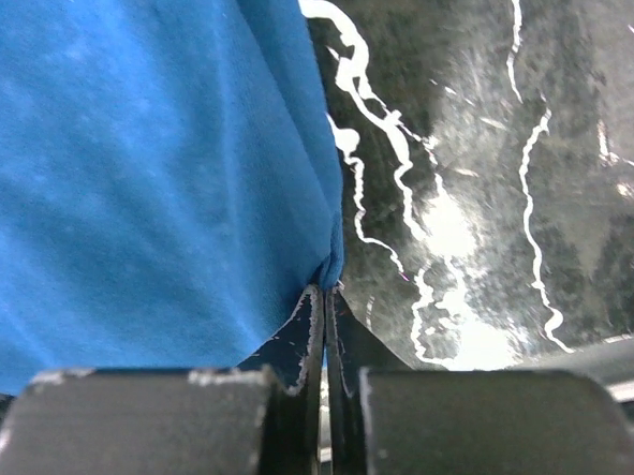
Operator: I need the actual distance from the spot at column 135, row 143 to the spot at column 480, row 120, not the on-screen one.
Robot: About 102 mm
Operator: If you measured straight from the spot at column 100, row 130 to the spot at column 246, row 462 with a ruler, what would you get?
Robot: About 122 mm
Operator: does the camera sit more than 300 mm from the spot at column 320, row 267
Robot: No
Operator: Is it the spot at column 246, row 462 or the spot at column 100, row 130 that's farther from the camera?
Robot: The spot at column 100, row 130
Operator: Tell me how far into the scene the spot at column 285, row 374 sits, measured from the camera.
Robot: About 75 mm
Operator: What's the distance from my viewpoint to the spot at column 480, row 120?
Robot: About 122 mm
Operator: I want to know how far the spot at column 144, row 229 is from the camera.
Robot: About 137 mm
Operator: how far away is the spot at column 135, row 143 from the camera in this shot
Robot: About 126 mm
